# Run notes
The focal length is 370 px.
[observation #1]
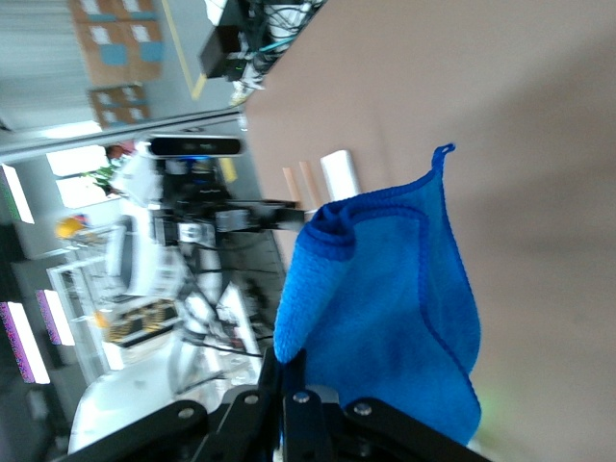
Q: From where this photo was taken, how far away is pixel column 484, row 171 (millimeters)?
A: Around 599 mm.
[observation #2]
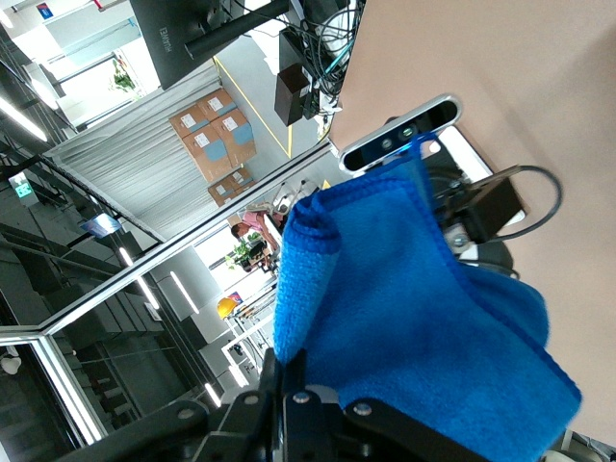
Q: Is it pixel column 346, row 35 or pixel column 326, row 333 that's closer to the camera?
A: Pixel column 326, row 333.
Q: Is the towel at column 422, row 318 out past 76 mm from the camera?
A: Yes.
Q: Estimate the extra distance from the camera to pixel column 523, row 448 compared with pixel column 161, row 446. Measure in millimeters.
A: Around 57 mm.
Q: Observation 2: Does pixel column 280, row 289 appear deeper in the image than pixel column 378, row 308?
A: No.
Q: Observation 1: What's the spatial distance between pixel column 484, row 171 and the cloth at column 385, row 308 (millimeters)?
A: Around 502 mm.
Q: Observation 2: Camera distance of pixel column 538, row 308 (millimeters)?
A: Around 202 mm.
